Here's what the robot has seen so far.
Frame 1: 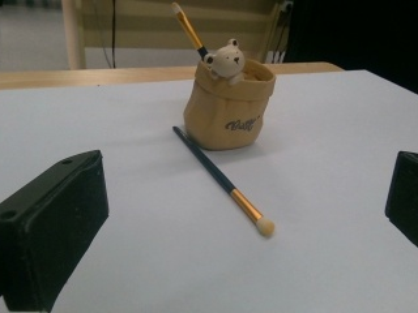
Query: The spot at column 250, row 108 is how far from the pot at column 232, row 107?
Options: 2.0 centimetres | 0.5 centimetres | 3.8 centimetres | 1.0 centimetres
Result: 2.0 centimetres
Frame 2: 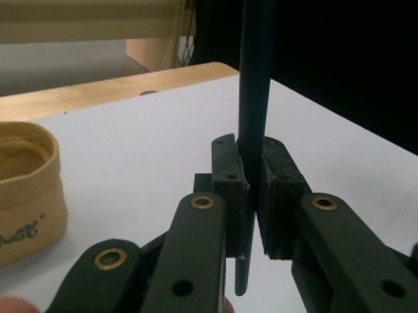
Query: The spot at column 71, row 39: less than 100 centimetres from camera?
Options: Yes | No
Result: No
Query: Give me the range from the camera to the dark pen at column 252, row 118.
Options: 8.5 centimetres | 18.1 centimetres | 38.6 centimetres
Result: 8.5 centimetres
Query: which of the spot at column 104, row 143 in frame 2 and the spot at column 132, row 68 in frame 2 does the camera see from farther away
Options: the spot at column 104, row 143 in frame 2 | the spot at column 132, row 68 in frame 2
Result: the spot at column 132, row 68 in frame 2
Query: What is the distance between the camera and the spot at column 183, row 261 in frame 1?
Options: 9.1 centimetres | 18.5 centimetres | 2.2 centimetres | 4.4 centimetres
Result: 18.5 centimetres
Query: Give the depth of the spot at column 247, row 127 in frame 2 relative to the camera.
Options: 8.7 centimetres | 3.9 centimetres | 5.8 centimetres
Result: 8.7 centimetres
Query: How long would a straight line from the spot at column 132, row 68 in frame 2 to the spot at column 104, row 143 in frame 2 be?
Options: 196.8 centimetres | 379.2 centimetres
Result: 196.8 centimetres
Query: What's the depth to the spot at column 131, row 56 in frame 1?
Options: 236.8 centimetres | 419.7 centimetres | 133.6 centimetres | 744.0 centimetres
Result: 236.8 centimetres
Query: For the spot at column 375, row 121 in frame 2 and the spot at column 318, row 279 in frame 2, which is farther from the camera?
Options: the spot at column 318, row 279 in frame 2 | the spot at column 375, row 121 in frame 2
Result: the spot at column 375, row 121 in frame 2
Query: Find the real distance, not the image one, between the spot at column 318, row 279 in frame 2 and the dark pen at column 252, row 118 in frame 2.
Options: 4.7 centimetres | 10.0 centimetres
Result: 4.7 centimetres
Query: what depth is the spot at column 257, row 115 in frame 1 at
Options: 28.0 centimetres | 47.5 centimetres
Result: 28.0 centimetres
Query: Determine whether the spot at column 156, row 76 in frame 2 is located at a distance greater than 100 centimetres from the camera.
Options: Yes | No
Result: No
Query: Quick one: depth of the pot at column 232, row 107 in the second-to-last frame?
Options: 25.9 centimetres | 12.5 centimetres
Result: 25.9 centimetres
